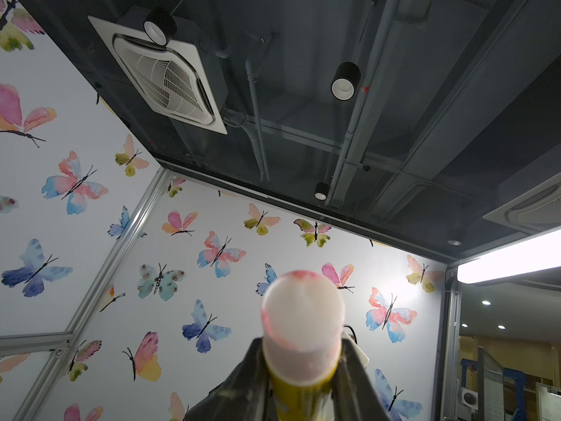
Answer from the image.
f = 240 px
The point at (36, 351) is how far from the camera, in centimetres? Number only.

61.5

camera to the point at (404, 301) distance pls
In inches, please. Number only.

27.1

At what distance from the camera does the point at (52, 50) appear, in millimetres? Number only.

489

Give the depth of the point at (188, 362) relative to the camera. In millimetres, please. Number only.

660

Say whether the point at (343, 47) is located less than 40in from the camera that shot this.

no

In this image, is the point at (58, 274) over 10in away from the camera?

yes

